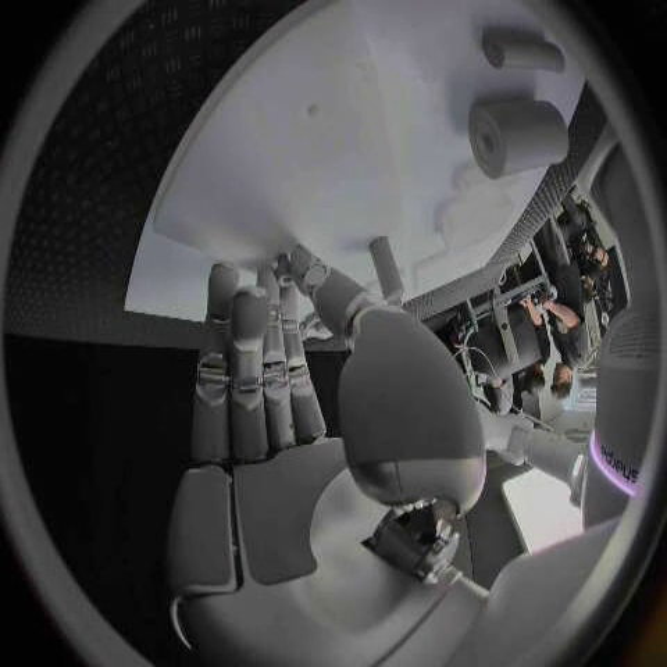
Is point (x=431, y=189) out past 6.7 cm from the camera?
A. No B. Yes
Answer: B
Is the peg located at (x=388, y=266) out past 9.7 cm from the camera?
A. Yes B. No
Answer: A
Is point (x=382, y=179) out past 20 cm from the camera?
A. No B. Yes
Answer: A
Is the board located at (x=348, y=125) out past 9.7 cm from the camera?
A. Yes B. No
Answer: B
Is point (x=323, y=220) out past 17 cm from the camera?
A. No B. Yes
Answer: A
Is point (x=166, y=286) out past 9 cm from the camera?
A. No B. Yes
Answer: B
